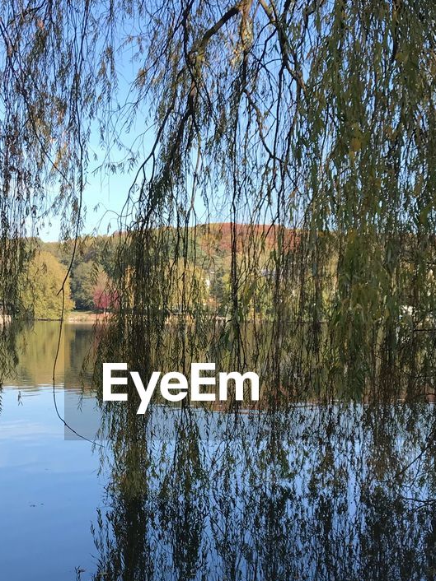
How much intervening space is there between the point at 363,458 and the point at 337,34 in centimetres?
390

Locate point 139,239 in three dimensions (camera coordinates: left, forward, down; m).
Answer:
(0.46, 4.93, -0.29)

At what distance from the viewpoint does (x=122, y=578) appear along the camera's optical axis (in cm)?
529

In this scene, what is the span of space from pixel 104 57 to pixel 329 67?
2.39m

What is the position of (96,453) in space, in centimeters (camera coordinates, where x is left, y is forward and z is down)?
(146, 972, 195)

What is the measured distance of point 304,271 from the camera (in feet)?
12.5

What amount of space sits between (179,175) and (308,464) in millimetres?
4229

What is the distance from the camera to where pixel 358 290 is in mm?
2579

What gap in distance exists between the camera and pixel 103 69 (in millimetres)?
4919

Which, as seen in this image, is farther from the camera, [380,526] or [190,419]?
[380,526]

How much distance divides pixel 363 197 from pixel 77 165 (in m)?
2.45

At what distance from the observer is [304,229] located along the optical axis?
302cm

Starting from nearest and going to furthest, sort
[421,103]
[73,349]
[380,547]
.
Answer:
1. [421,103]
2. [380,547]
3. [73,349]

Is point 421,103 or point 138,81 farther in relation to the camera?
point 138,81

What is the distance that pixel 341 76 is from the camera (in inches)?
114

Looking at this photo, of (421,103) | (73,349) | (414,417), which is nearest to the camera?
(421,103)

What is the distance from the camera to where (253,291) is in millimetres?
3977

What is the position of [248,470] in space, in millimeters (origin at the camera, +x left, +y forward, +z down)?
(-273, 7253, 1597)

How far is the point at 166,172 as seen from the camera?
16.1 ft

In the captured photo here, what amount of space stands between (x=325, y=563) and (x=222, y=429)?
7.36ft

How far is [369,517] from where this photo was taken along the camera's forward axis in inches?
257

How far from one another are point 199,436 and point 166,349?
61cm

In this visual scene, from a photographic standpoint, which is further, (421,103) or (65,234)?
(65,234)
